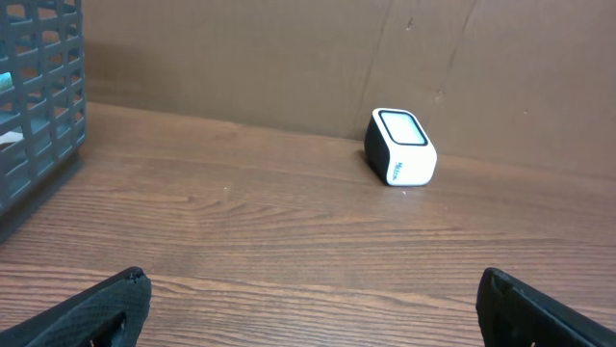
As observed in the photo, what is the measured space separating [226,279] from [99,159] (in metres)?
0.270

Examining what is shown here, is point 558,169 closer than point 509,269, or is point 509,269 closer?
point 509,269

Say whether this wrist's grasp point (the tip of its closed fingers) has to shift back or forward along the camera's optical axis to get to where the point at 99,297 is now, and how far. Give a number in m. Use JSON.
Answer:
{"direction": "back", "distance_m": 0.024}

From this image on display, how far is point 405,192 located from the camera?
49.5cm

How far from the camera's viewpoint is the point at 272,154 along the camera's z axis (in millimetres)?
523

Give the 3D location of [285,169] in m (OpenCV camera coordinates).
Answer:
(-0.038, -0.008, 0.490)

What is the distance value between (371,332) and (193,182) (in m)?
0.282

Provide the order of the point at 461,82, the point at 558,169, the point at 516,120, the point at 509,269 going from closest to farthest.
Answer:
the point at 509,269 < the point at 461,82 < the point at 516,120 < the point at 558,169

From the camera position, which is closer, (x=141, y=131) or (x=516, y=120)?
(x=141, y=131)

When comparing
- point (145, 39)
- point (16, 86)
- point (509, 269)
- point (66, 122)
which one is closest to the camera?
point (16, 86)

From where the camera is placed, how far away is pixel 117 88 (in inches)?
23.04

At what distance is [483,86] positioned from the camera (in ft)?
1.975

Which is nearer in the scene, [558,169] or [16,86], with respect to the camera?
[16,86]

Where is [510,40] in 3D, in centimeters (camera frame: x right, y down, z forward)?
(36.4, -24.1, 56.0)

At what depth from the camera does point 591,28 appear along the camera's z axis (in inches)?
21.81

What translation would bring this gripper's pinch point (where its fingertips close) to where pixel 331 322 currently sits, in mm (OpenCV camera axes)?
(21, 97, 181)

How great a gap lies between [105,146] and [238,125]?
8.84 inches

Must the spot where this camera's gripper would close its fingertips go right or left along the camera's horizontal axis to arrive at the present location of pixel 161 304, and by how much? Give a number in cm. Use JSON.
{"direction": "left", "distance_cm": 12.3}

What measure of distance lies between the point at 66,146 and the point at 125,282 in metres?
0.358

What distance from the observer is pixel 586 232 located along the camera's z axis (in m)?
0.492

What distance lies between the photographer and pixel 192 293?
0.899 ft

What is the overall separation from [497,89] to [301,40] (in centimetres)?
39.0

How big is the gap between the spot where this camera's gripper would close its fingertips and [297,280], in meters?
0.225

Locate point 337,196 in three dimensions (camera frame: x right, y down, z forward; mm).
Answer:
(40, 31, 451)

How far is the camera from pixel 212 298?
27.4 cm

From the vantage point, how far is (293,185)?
45.5 cm

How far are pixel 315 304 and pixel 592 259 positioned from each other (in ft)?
1.355
